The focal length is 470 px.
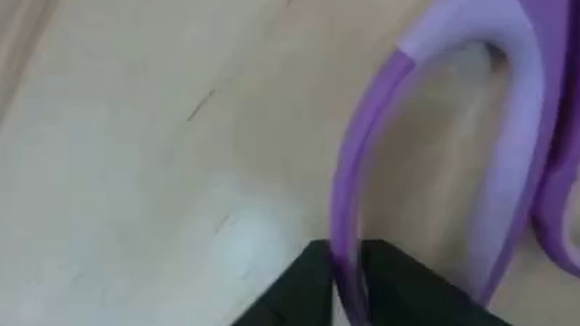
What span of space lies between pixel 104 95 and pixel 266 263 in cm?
4.9

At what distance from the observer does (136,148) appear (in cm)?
9.7

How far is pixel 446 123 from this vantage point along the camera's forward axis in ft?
0.289

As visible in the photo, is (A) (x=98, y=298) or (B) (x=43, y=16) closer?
(B) (x=43, y=16)

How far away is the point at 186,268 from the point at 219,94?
0.042 metres

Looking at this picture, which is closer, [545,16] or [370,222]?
[545,16]

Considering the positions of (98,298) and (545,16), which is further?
(98,298)

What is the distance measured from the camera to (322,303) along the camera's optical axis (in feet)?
0.242

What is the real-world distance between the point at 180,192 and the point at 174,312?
0.033 m

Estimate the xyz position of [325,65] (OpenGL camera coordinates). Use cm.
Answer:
(0.6, 1.8, -8.7)

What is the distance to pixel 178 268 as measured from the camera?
0.108m

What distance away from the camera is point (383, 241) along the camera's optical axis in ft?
0.333

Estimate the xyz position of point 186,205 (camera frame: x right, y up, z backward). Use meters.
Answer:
(-0.022, -0.009, -0.101)

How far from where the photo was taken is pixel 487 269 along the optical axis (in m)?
0.096

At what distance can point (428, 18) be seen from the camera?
3.14 inches

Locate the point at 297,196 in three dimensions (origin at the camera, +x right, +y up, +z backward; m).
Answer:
(0.002, -0.007, -0.098)

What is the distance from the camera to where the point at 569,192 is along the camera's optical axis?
0.291ft

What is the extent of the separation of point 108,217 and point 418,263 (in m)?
0.066

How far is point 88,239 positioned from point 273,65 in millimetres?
58

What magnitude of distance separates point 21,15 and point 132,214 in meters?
0.043

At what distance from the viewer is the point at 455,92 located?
0.282 ft

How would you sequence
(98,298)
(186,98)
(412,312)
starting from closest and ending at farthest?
(412,312), (186,98), (98,298)

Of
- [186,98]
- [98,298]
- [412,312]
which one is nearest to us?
[412,312]
